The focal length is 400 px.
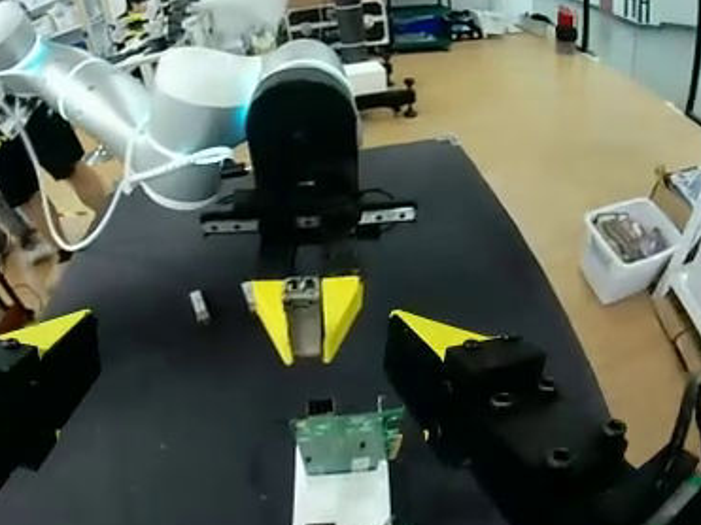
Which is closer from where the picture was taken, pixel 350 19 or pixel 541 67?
pixel 350 19

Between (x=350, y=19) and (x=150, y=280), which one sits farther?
(x=350, y=19)

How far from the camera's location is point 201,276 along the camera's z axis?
0.508m

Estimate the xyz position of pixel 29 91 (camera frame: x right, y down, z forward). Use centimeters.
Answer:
(-44.0, -22.3, 38.1)

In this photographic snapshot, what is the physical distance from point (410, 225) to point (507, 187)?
148.0 cm

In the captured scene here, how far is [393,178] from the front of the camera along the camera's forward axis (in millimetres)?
644

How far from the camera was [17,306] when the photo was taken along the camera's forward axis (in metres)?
1.271

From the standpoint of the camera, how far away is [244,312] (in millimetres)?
466

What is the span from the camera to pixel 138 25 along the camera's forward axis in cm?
165.6

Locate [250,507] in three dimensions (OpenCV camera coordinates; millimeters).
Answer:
(-71, 223, 300)

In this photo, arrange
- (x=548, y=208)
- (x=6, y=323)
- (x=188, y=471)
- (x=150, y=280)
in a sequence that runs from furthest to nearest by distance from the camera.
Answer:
(x=548, y=208) → (x=6, y=323) → (x=150, y=280) → (x=188, y=471)

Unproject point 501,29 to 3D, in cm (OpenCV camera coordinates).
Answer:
(178.8, -234.3, 356.9)

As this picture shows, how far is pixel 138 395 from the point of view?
376mm

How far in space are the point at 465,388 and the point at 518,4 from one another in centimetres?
484.6

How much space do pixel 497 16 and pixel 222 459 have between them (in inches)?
178.91

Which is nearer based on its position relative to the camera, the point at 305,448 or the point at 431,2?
the point at 305,448

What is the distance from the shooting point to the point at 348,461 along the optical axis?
277 millimetres

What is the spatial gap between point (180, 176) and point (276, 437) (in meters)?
0.282

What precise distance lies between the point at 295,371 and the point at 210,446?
118 millimetres

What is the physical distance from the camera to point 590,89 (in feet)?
8.506

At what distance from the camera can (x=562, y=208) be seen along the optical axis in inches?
66.87

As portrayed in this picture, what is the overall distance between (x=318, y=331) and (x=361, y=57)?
96.42 inches

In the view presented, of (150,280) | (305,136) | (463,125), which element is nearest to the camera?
(305,136)
